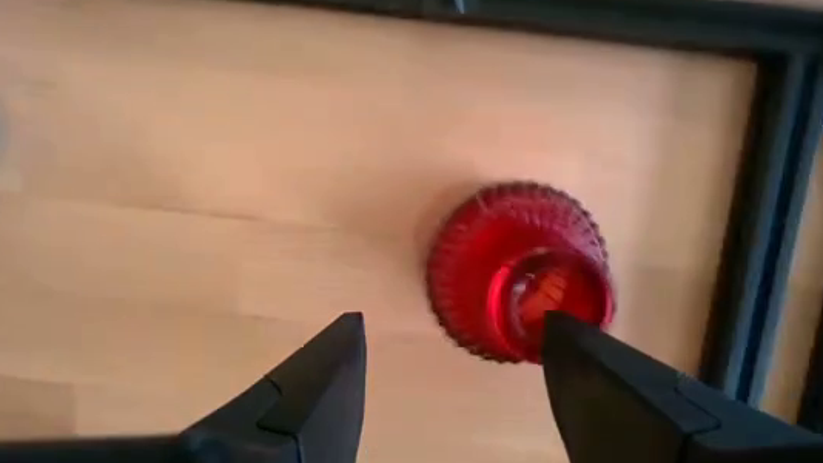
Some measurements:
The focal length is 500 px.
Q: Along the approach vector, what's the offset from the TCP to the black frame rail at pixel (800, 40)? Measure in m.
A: 0.14 metres
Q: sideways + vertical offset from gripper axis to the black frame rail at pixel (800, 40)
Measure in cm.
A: 17 centimetres right / 7 centimetres up
